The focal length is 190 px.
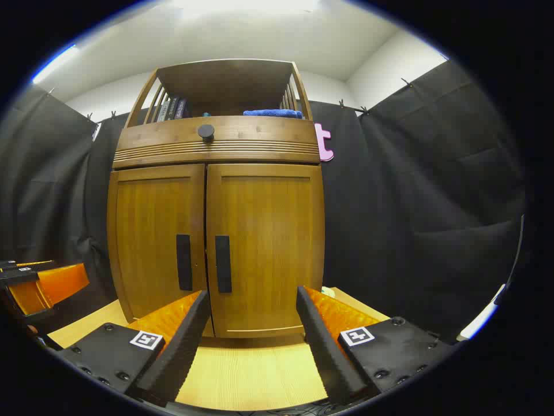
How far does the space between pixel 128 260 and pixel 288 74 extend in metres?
0.961

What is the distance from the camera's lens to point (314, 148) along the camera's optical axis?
473mm

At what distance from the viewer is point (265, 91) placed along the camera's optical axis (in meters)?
0.713

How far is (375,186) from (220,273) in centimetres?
119.8

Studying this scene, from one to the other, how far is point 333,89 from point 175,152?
265.9 cm

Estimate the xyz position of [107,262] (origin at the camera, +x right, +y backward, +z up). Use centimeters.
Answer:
(-109.2, -77.8, -40.9)

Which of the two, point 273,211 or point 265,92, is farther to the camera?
point 265,92

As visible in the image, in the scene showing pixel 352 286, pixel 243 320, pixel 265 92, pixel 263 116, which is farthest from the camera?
pixel 352 286

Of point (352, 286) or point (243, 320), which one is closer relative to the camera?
point (243, 320)

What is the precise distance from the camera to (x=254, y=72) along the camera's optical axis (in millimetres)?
582

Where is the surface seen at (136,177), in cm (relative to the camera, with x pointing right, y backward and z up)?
(-34.6, -35.8, 9.2)

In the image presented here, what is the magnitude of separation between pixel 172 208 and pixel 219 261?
0.575ft

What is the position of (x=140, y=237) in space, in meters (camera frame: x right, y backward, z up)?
(-0.326, -0.352, -0.080)

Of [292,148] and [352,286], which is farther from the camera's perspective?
[352,286]

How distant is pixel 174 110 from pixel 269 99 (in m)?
0.460

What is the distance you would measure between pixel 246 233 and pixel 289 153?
25.1 cm

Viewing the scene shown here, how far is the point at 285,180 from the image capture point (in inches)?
17.28

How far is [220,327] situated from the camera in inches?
15.26

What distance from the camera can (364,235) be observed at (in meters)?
1.124

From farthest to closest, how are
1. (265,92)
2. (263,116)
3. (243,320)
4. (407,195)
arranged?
(407,195) → (265,92) → (263,116) → (243,320)

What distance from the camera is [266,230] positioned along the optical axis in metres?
0.422

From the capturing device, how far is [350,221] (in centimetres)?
112.7

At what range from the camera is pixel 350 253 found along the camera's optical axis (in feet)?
3.627
